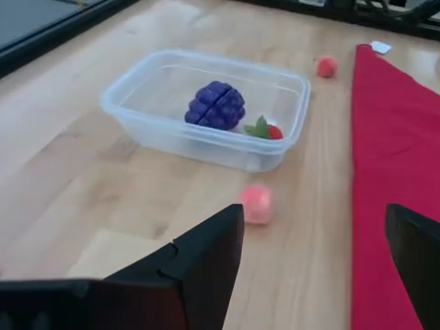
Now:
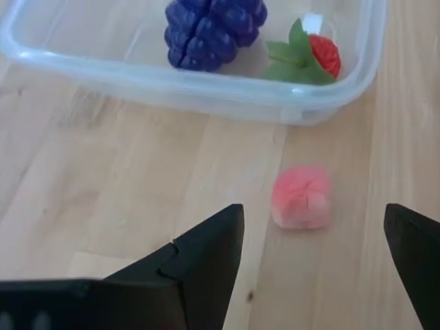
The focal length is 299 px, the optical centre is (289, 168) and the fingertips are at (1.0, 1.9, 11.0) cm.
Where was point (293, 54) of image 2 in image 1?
[257, 131]
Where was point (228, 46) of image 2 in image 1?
[221, 126]
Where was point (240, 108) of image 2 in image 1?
[223, 158]
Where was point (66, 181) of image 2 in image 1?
[100, 188]
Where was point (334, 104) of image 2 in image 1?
[279, 150]
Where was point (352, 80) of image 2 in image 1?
[286, 139]
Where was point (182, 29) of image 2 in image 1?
[197, 112]
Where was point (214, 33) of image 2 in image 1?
[214, 117]
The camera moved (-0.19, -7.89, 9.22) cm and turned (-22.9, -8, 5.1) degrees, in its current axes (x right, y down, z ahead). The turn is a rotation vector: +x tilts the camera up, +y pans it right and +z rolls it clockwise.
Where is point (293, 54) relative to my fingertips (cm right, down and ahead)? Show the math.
Match in image 1: (257, 131)
Lens distortion: small
Corrected for the turn = (257, 131) rotated by (22.9, 8, -5.1) degrees = (288, -2)
Disparity in y = -2 - 54 = -56 px
Pixels from centre = -2 - 168 = -170 px
Depth = (focal length * move down - pixels from centre * move ahead) / disparity = (299 * (-7.89) - (-170) * 9.22) / (-56) = (-2359.11 - (-1567.4)) / (-56) = -791.71 / (-56) = 14.1 cm
Right of the camera = (x - centre x) * depth / focal length = (293 - 289) * 14.1 / 299 = 0.2 cm
Down from the camera = (y - centre y) * depth / focal length = (54 - 168) * 14.1 / 299 = -5.4 cm
Offset = (right, down, depth) - fingertips = (0.2, -5.4, 14.1) - (1.0, 1.9, 11.0) = (-0.8, -7.3, 3.1) cm
Would closing now pinch that exact spot? no
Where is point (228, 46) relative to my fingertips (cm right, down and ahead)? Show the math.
Match in image 1: (221, 126)
Lens distortion: small
Corrected for the turn = (221, 126) rotated by (22.9, 8, -5.1) degrees = (248, -2)
Disparity in y = -2 - 46 = -48 px
Pixels from centre = -2 - 168 = -170 px
Depth = (focal length * move down - pixels from centre * move ahead) / disparity = (299 * (-7.89) - (-170) * 9.22) / (-48) = (-2359.11 - (-1567.4)) / (-48) = -791.71 / (-48) = 16.5 cm
Right of the camera = (x - centre x) * depth / focal length = (228 - 289) * 16.5 / 299 = -3.4 cm
Down from the camera = (y - centre y) * depth / focal length = (46 - 168) * 16.5 / 299 = -6.7 cm
Offset = (right, down, depth) - fingertips = (-3.4, -6.7, 16.5) - (1.0, 1.9, 11.0) = (-4.4, -8.6, 5.5) cm
Would closing now pinch that exact spot? no
